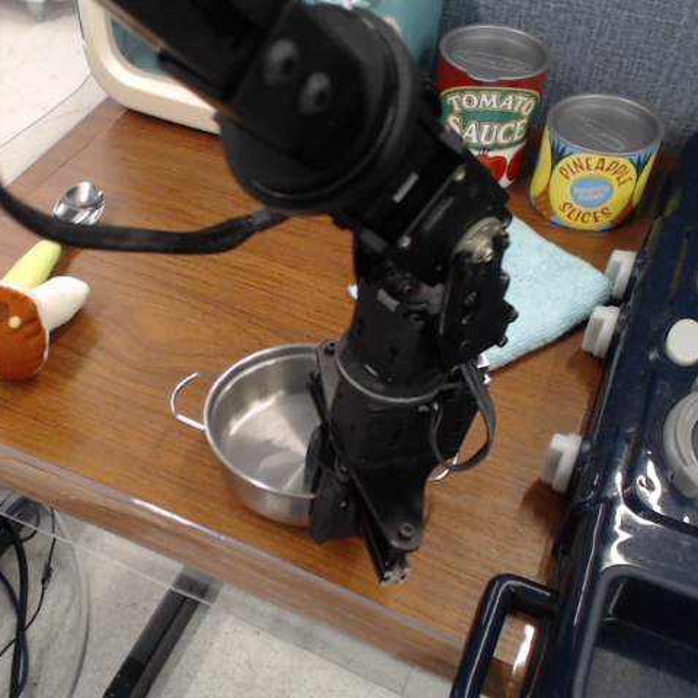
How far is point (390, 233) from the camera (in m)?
0.23
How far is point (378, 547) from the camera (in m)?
0.33
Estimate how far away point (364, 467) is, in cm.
33.3
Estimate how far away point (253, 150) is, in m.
0.20
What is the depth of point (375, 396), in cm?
30.0
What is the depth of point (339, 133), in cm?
18.7
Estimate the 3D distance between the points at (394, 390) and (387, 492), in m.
0.05
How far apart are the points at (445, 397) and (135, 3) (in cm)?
19.8
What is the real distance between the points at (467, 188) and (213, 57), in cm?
9.7
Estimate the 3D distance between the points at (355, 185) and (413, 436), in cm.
15.4
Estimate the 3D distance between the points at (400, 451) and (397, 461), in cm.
0.6
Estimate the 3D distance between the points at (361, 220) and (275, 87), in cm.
6.2
